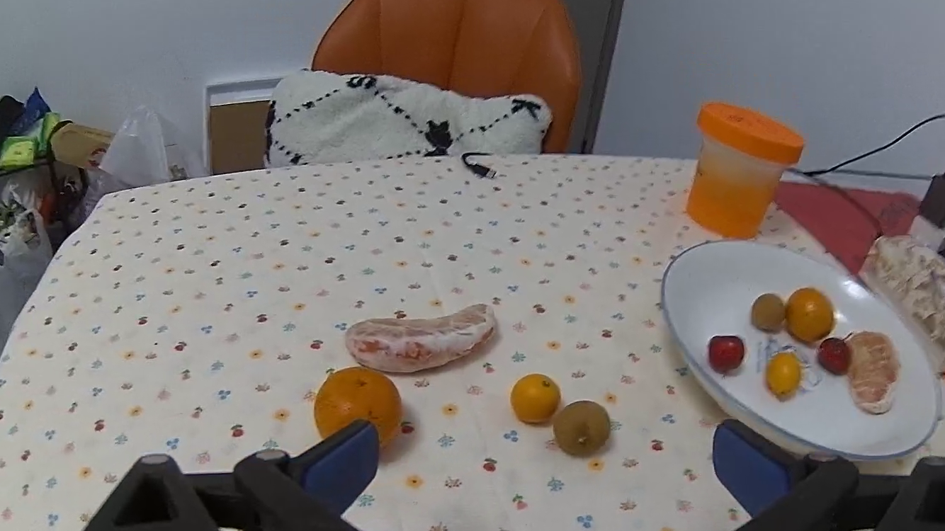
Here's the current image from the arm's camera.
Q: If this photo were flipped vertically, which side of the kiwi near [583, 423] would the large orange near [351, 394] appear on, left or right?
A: Left
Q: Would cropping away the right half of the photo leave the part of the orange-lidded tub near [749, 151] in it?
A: No
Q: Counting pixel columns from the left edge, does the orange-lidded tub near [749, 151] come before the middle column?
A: No
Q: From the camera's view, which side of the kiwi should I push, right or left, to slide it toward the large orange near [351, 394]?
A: Right
